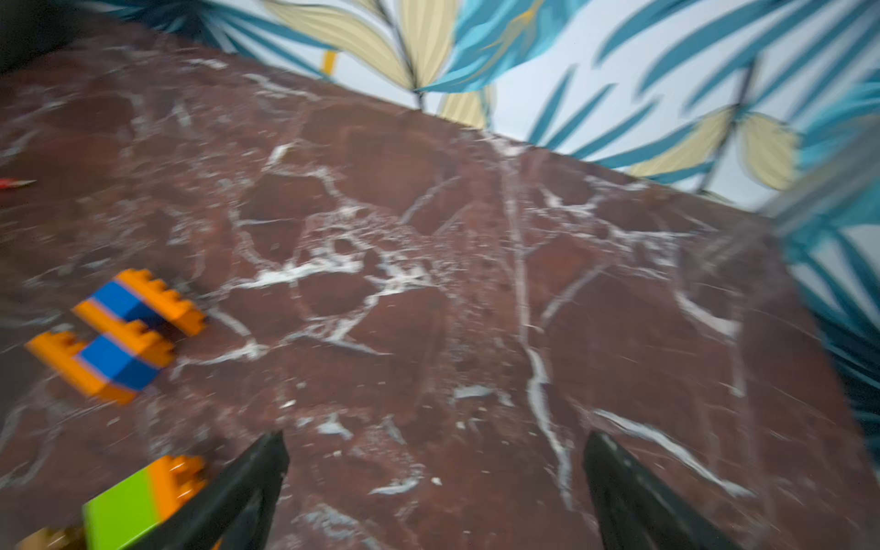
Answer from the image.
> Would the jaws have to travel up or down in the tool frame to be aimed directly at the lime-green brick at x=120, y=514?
down
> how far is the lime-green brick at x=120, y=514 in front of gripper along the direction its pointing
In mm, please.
approx. 36 mm
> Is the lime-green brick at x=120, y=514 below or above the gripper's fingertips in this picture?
below
